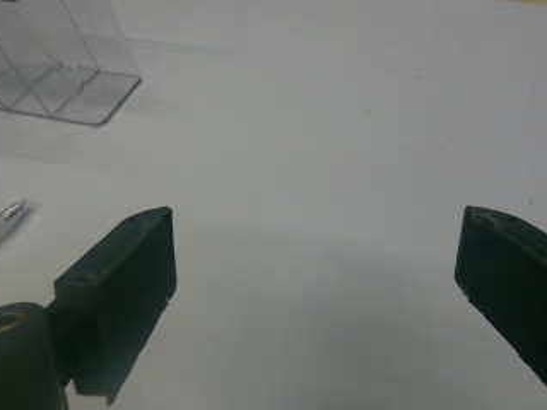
**Question:** whether the organizer located at 48,69 is farther from the viewer than the spot at pixel 332,368
(yes/no)
**Answer:** Yes.

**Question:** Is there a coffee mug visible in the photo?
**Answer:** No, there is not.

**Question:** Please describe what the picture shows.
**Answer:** The picture shows a pale, mostly empty surface with part of a clear plastic container and the tip of a pen-like object at the left, seen between two dark gripper fingers.

**Question:** Please tell me the depth of the spot at pixel 258,23 as seen from the camera.
**Answer:** 0.312 metres.

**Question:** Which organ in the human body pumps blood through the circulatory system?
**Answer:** The heart pumps blood through the circulatory system.

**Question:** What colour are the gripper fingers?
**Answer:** The gripper fingers are a very dark green or black.

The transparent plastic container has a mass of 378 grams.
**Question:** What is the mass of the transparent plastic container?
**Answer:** 378 grams.

